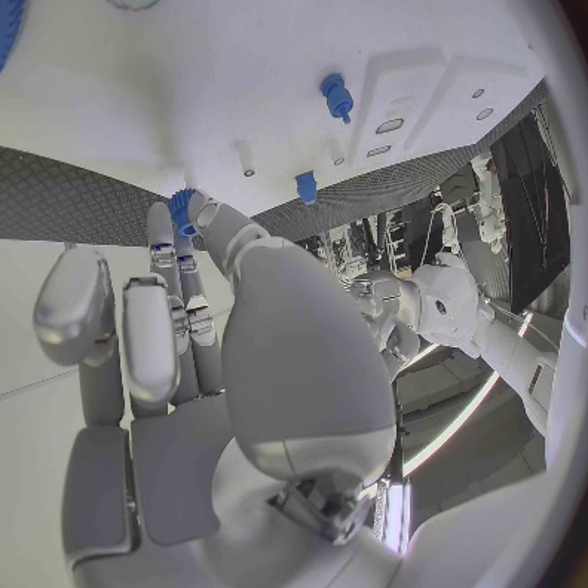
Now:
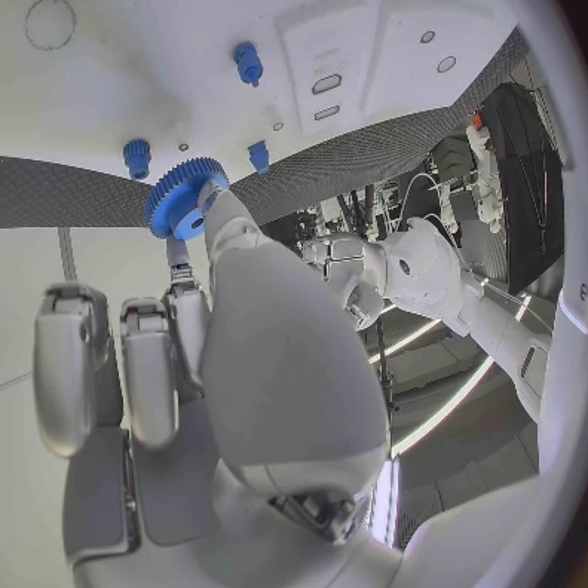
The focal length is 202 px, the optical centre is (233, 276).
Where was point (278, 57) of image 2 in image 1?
[360, 95]
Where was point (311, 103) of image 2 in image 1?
[370, 141]
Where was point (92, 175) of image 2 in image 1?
[131, 190]
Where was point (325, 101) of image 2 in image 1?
[382, 141]
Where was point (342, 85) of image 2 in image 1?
[401, 128]
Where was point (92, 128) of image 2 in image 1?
[149, 135]
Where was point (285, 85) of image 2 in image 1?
[354, 122]
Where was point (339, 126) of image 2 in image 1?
[382, 162]
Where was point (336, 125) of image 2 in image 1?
[381, 161]
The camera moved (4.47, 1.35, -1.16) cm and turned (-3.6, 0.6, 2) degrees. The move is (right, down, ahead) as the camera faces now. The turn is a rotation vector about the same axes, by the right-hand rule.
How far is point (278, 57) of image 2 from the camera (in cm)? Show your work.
Match in image 1: (360, 95)
Lens distortion: too large to triangulate
Depth ~ 9.6 cm
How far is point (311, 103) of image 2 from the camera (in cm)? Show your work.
Match in image 1: (370, 141)
Lens distortion: too large to triangulate
Depth ~ 13.8 cm
